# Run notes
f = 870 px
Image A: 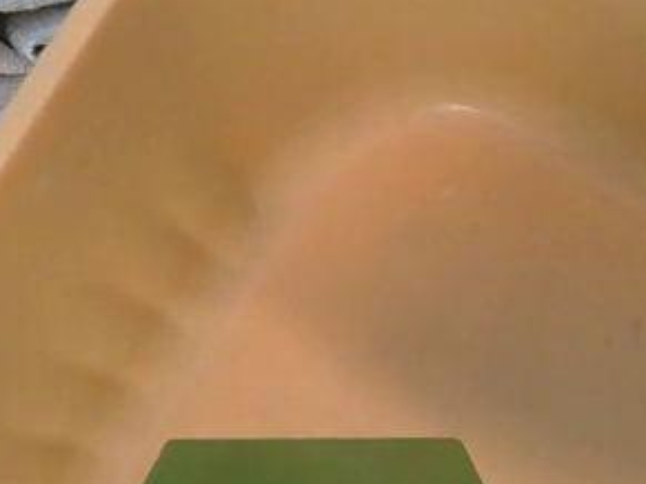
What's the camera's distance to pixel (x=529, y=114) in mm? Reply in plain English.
It's about 164 mm away.

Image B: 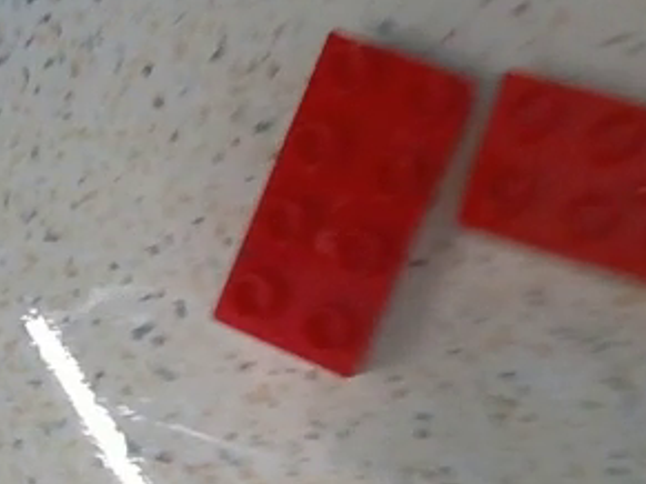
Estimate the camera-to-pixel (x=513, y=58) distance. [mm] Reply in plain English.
About 191 mm from the camera.

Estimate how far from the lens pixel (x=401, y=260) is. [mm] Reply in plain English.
Approximately 172 mm.

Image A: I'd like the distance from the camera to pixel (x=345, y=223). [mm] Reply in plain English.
Pixel (x=345, y=223) sits about 173 mm away.

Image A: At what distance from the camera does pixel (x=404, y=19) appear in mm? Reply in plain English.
I'd estimate 152 mm.

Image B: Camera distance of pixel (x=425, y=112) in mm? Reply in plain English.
About 173 mm from the camera.

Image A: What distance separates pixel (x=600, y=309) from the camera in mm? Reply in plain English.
About 156 mm from the camera.

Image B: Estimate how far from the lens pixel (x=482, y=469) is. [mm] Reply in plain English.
I'd say 183 mm.

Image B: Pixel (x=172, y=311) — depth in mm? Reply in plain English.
It's 198 mm away.

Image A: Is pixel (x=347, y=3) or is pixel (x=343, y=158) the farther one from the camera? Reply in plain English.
Pixel (x=343, y=158), I'd say.

